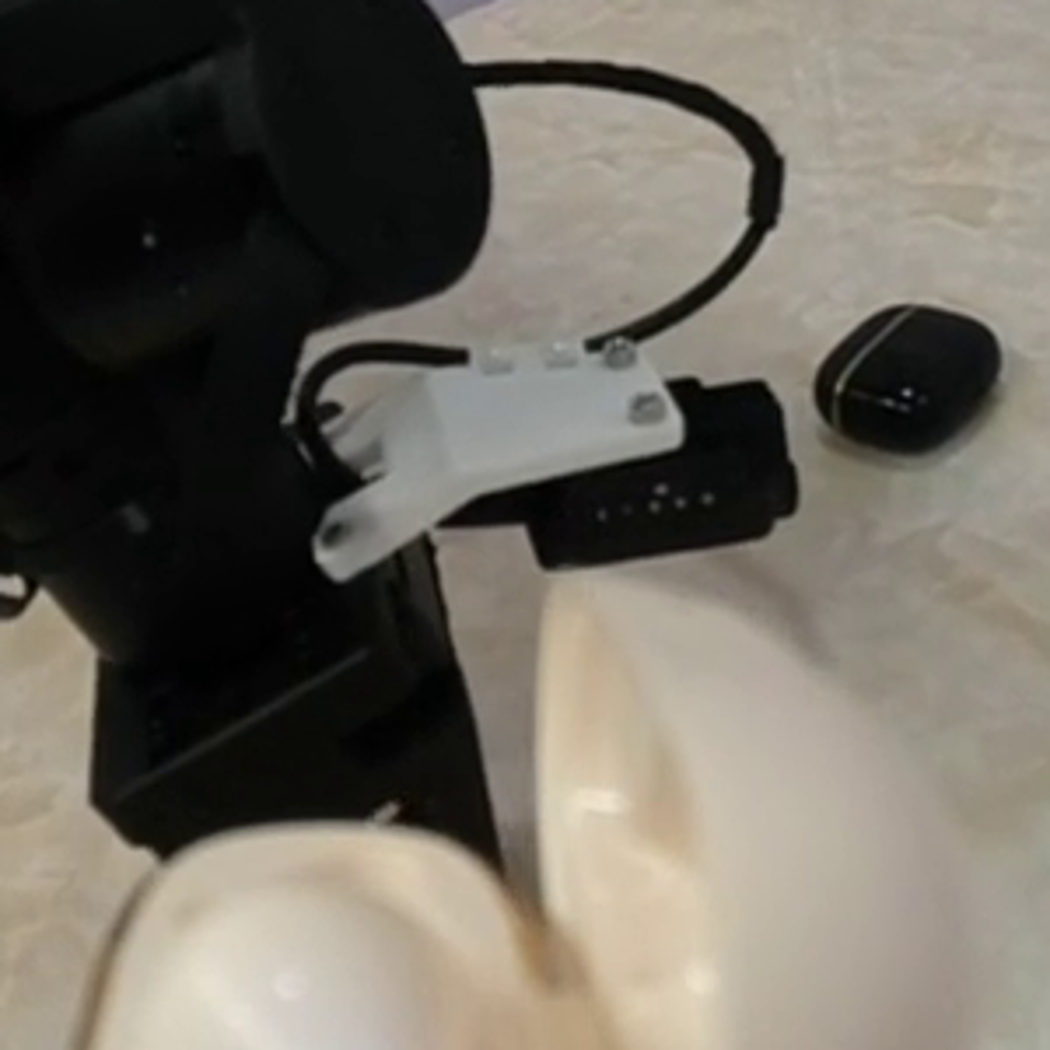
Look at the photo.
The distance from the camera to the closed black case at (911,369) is 48.5 cm.
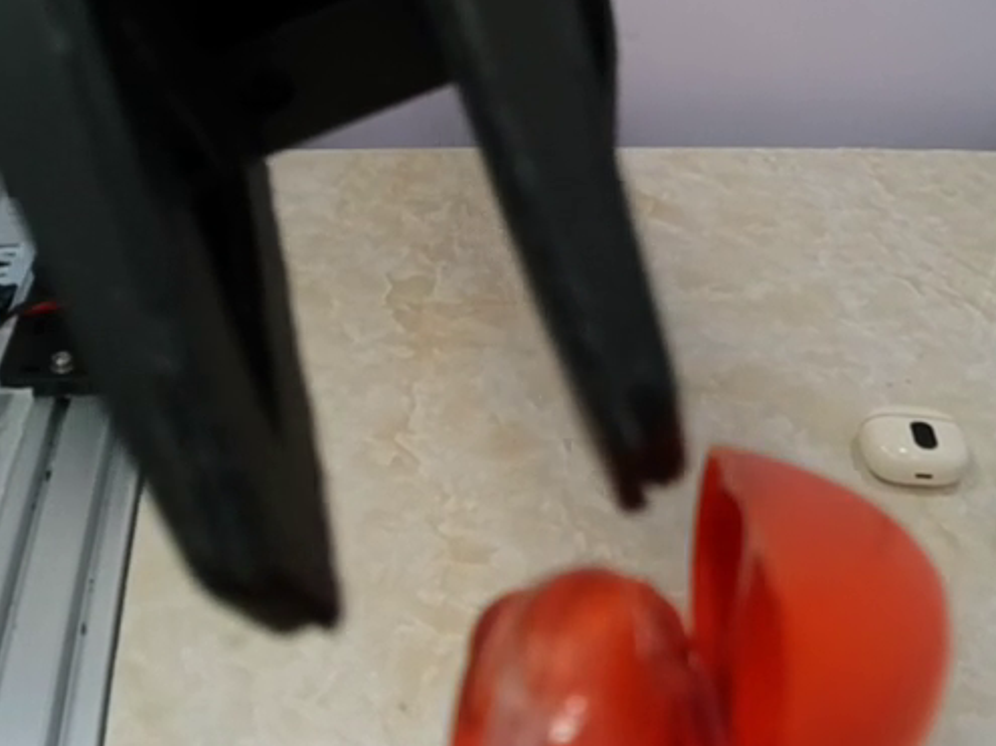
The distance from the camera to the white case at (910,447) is 46.8 cm.
